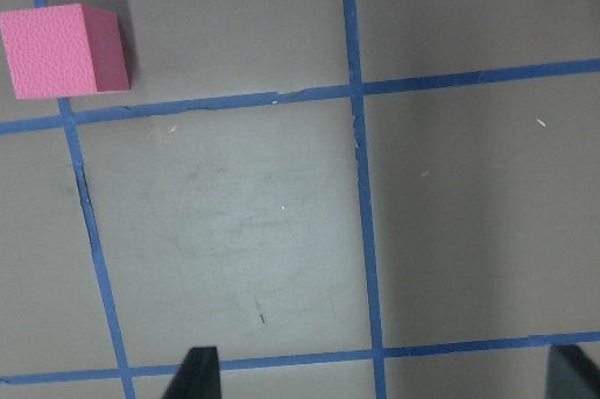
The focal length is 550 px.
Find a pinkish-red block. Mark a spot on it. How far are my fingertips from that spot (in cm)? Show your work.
Where the fingertips would meet: at (383, 352), depth ≈ 15.9 cm
Pinkish-red block: at (63, 48), depth ≈ 37.0 cm
Ahead = object depth - fingertip depth = 37.0 - 15.9 = 21.1 cm
Right of the fingertips ≈ -20.3 cm
Down from the fingertips ≈ -15.6 cm
Total distance = √(ahead² + right² + down²) = √(21.1² + (-20.3)² + (-15.6)²) = 33.2 cm
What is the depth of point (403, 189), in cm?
45.2
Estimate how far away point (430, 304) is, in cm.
48.1
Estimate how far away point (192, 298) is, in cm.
48.4
